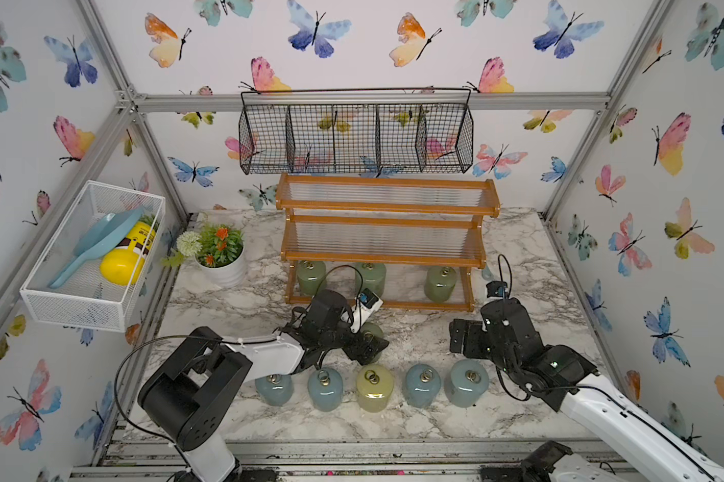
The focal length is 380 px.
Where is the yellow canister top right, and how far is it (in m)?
(375, 384), 0.801 m
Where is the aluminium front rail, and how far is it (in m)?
(379, 478), 0.774 m
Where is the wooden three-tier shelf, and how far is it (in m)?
(418, 243), 1.165 m
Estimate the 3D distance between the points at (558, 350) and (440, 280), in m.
0.42
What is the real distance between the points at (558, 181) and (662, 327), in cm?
50.9
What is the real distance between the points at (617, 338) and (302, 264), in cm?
84.4
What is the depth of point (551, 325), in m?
0.99
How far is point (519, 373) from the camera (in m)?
0.57
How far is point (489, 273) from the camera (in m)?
1.10
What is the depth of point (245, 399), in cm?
87.2
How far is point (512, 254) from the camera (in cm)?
114.6
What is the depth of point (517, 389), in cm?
88.2
